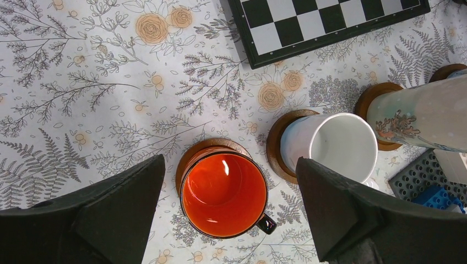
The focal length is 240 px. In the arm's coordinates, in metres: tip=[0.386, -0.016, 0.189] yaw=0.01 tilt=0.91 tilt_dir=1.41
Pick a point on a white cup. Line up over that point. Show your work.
White cup: at (331, 138)
Going straight down, the gripper lands at: (213, 155)
Error right in the image ≈ 0.177 m
Error up in the image ≈ 0.017 m
Image right, in the arm's axes = (cos(yaw), sin(yaw)) = (cos(0.01), sin(0.01)) = (1.000, 0.010)
Image up, in the arm's axes = (-sin(yaw), cos(yaw)) = (-0.010, 1.000)
Move = error right × image right + error up × image up = 0.177 × (1.000, 0.010) + 0.017 × (-0.010, 1.000) = (0.177, 0.019) m
Goal = tip + move = (0.386, -0.016) + (0.177, 0.019) = (0.563, 0.003) m
Distance to move = √(0.177² + 0.019²) = 0.178 m
Lined up before the move (within 0.02 m)? 0.178 ≥ 0.02, so no
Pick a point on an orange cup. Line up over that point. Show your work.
Orange cup: at (224, 185)
Going straight down, the gripper lands at: (213, 155)
Error right in the image ≈ 0.026 m
Error up in the image ≈ -0.045 m
Image right, in the arm's axes = (cos(yaw), sin(yaw)) = (cos(0.01), sin(0.01)) = (1.000, 0.010)
Image up, in the arm's axes = (-sin(yaw), cos(yaw)) = (-0.010, 1.000)
Move = error right × image right + error up × image up = 0.026 × (1.000, 0.010) + (-0.045) × (-0.010, 1.000) = (0.026, -0.045) m
Goal = tip + move = (0.386, -0.016) + (0.026, -0.045) = (0.412, -0.061) m
Distance to move = √(0.026² + (-0.045)²) = 0.052 m
Lined up before the move (within 0.02 m)? 0.052 ≥ 0.02, so no
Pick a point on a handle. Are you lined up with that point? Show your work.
Handle: at (266, 224)
Going straight down, the gripper lands at: (213, 155)
Error right in the image ≈ 0.060 m
Error up in the image ≈ -0.077 m
Image right, in the arm's axes = (cos(yaw), sin(yaw)) = (cos(0.01), sin(0.01)) = (1.000, 0.010)
Image up, in the arm's axes = (-sin(yaw), cos(yaw)) = (-0.010, 1.000)
Move = error right × image right + error up × image up = 0.060 × (1.000, 0.010) + (-0.077) × (-0.010, 1.000) = (0.061, -0.076) m
Goal = tip + move = (0.386, -0.016) + (0.061, -0.076) = (0.447, -0.092) m
Distance to move = √(0.061² + (-0.076)²) = 0.097 m
Lined up (within 0.02 m)? 0.097 ≥ 0.02, so no
